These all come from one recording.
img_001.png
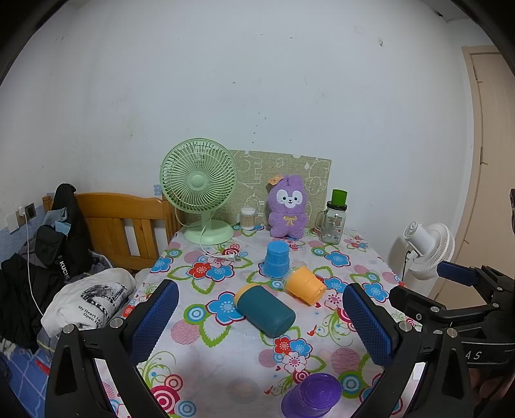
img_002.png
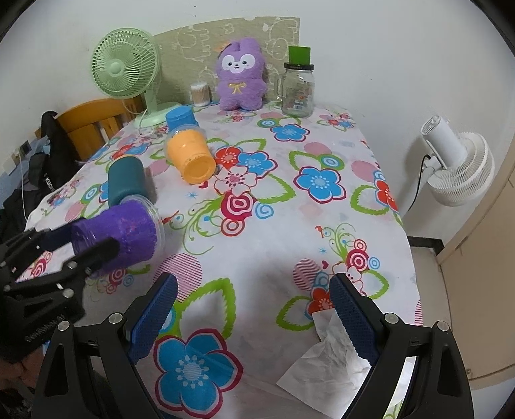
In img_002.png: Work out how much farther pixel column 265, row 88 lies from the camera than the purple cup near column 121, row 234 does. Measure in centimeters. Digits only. 34.7
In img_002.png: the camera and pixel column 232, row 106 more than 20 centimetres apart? yes
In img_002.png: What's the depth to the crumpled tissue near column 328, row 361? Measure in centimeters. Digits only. 13.7
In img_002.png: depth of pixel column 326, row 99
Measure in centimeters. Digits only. 55.5
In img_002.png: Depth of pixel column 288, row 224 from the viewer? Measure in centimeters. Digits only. 24.9
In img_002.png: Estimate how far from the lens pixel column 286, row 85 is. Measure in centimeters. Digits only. 43.0
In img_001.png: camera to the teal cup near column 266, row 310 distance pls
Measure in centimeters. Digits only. 32.1
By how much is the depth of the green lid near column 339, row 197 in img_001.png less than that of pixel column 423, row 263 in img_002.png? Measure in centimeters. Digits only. 31.0
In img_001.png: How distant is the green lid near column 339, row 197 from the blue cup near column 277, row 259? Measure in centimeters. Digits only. 32.2
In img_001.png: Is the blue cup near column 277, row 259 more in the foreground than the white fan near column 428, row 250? yes
